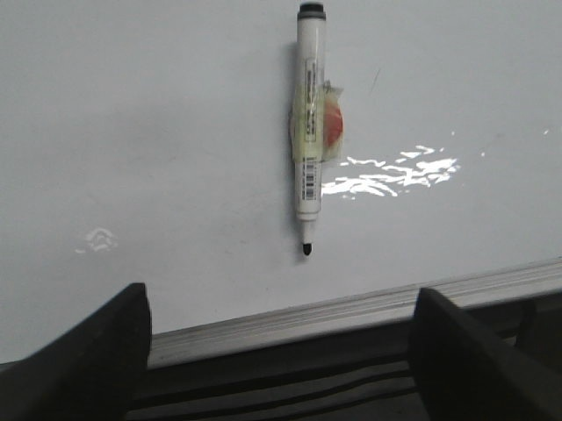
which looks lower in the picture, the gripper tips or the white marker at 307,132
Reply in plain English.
The gripper tips are lower in the picture.
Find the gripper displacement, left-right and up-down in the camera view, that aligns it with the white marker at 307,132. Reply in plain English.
2 centimeters right and 2 centimeters up to line up with the white marker at 307,132.
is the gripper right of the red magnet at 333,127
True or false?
false
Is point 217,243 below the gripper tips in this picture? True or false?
False.
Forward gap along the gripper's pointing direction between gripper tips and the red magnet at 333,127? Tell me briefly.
Looks like 14 centimeters.
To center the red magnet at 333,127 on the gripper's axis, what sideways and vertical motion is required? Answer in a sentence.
To line the gripper up with the red magnet at 333,127 in its own frame, it should move 3 centimeters right and 2 centimeters up.
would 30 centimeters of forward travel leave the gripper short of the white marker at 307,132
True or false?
false
